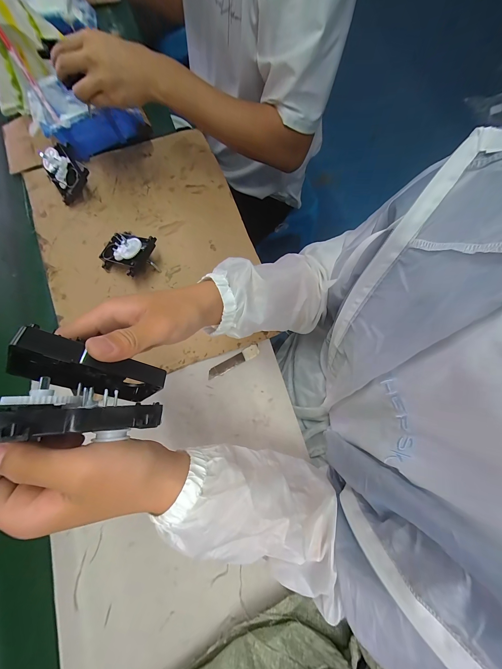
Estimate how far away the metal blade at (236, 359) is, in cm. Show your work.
Edges: (208, 377), (258, 347)
True span ≈ 10.2 cm
Span in the image = √((258 - 208)² + (377 - 347)²) = 58 px
Focal length ≈ 250 px
Distance from the camera = focal length × true span / span in the image = 250 × 10.2 / 58 = 44.0 cm
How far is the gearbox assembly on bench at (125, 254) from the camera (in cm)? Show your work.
Edges: (99, 254), (151, 254)
True span ≈ 9.6 cm
Span in the image = 151 - 99 = 52 px
Distance from the camera = focal length × true span / span in the image = 250 × 9.6 / 52 = 46.2 cm
